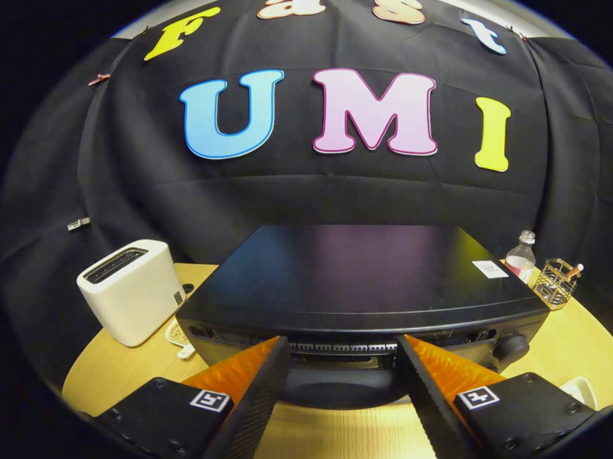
Tell me the distance between the camera and the surface at (207, 320). In inches, please.
=> 6.3
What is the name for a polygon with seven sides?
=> A heptagon
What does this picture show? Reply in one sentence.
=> A gripper with two orange-and-black fingers faces a black toaster oven on a wooden table, with a white toaster to the left and colourful letters on a black curtain behind.
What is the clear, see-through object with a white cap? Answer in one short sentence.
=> It is a bottle.
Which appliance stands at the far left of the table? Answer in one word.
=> Toaster
